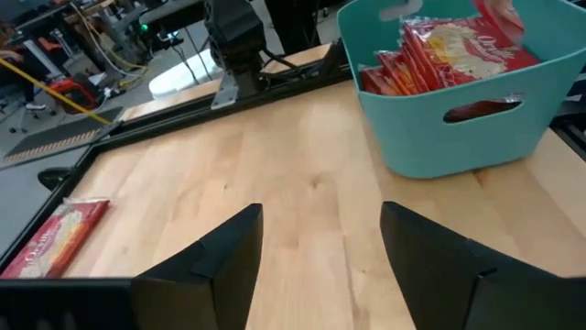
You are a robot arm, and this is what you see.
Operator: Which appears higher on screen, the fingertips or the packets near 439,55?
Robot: In the image, the packets near 439,55 appears higher than the fingertips.
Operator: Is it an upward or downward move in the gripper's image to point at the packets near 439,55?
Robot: Up from the camera's view.
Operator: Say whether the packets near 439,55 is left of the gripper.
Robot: No
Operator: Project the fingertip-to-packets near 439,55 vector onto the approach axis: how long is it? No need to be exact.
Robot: 9 in in the pointing direction.
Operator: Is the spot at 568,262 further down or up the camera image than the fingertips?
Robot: In the camera image, the spot at 568,262 appears further down.
